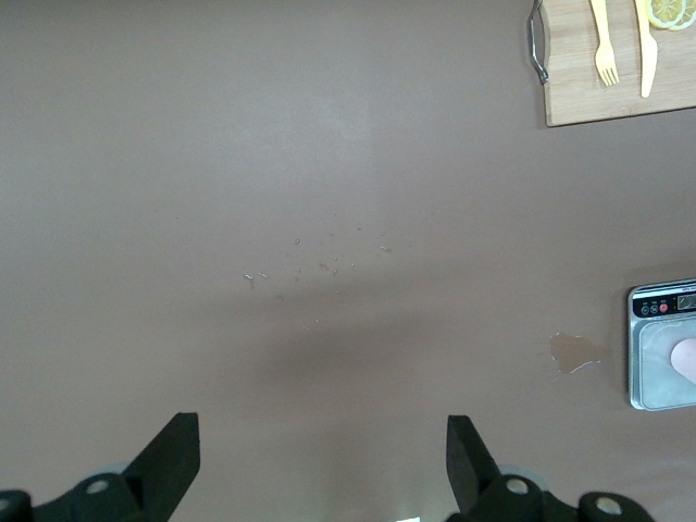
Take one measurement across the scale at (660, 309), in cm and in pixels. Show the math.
Real size ~ 20.3 cm
Edge pixels: (661, 283), (661, 409)
Size in pixels = 409 - 283 = 126 px
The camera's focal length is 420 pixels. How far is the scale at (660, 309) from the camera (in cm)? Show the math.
Distance = focal length * real size / size in pixels = 420 * 20.3 / 126 = 67.7 cm
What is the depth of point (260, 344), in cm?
63.6
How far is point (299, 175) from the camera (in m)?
0.594
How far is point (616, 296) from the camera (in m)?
0.652
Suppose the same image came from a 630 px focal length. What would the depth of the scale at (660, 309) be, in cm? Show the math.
Distance = focal length * real size / size in pixels = 630 * 20.3 / 126 = 101.5 cm
